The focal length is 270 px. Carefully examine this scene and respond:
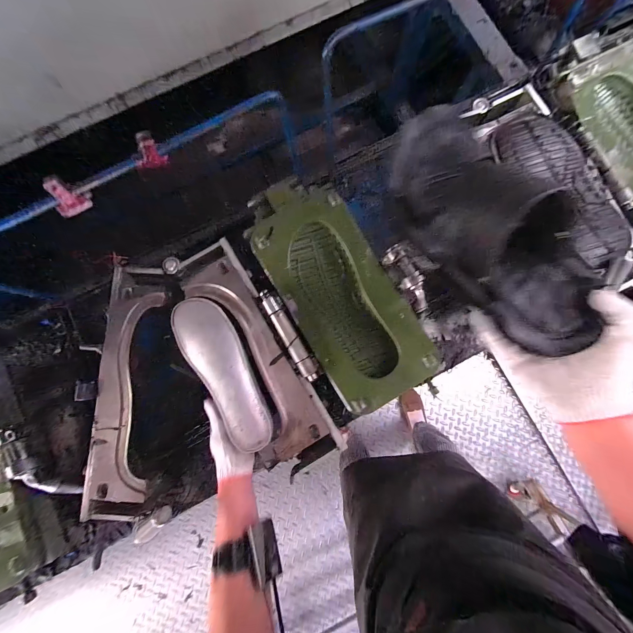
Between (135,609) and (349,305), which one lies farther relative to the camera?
(135,609)

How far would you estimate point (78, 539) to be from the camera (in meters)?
0.52

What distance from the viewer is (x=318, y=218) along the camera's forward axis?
18.07 inches

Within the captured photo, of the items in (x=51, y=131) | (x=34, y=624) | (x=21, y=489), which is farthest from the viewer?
(x=34, y=624)

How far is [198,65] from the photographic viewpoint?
0.76 meters

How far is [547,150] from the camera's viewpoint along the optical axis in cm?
43.1

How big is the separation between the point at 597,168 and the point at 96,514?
3.123ft

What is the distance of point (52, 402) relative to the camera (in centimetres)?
53.0

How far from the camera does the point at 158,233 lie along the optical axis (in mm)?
527

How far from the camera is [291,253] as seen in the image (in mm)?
457

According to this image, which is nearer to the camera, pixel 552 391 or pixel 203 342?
pixel 552 391

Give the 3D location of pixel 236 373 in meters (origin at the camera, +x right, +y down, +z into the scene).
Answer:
(-0.123, 0.087, 0.421)

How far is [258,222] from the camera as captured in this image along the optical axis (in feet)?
1.48

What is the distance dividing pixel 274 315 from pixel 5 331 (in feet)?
1.79

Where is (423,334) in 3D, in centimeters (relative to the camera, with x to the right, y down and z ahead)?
(17.0, 2.9, 43.6)

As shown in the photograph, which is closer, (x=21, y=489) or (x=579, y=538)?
(x=579, y=538)

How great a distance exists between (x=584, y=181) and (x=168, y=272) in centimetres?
67.7

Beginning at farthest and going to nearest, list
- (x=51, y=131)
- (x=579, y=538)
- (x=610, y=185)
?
(x=51, y=131)
(x=610, y=185)
(x=579, y=538)

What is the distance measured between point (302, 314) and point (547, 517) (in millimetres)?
1246

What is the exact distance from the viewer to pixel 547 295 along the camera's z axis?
276 mm

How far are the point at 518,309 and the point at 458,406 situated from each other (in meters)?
1.05

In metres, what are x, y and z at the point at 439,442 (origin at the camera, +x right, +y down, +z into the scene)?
(0.381, 0.391, 0.845)

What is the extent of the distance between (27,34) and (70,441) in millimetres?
882
